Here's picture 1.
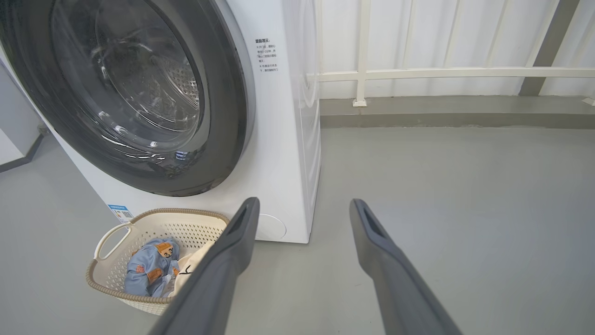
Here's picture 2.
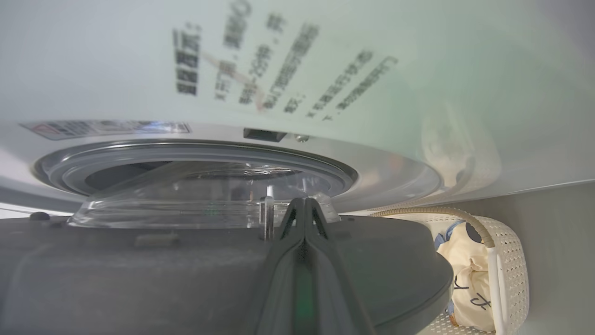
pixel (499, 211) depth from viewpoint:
0.383 metres
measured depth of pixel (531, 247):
0.339 metres
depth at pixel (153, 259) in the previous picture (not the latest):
0.514 metres
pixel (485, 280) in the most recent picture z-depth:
0.345 metres
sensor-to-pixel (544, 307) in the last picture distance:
0.317 metres
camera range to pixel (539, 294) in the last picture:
0.324 metres
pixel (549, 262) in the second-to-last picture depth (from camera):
0.473 metres
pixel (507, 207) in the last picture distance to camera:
0.374 metres
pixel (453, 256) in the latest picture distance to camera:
0.399 metres
